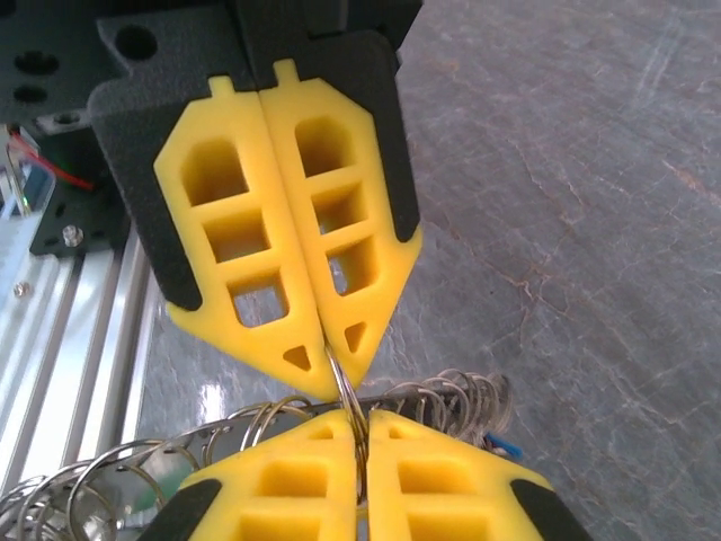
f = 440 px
Please estimate how far the spot at pixel [621, 256] lies from the spot at pixel [664, 307]. In metres, please. Round it. Answer: approximately 0.04 m
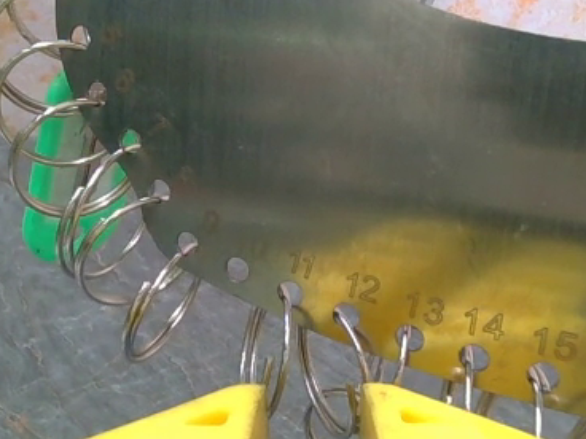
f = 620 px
Please estimate how far the spot at pixel [491, 271] lies from the spot at pixel [387, 21]. In metres, please. Round it. Answer: approximately 0.04 m
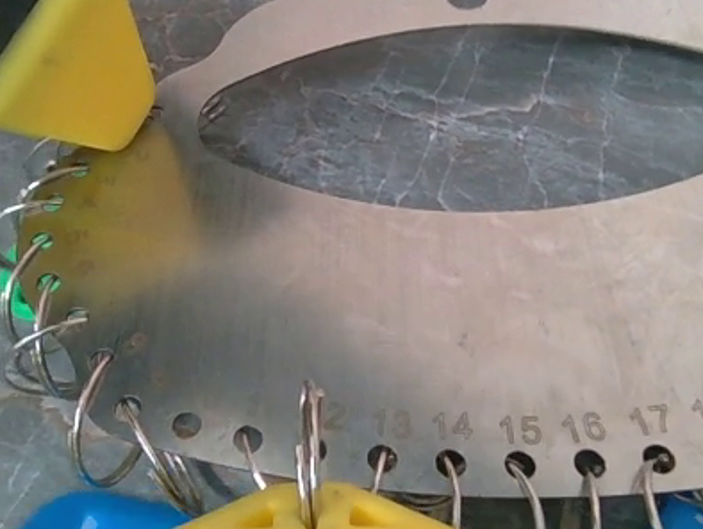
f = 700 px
Please estimate how far the spot at pixel [587, 38] lies from the spot at pixel [91, 333]. In metres, please. Round it. Answer: approximately 0.13 m
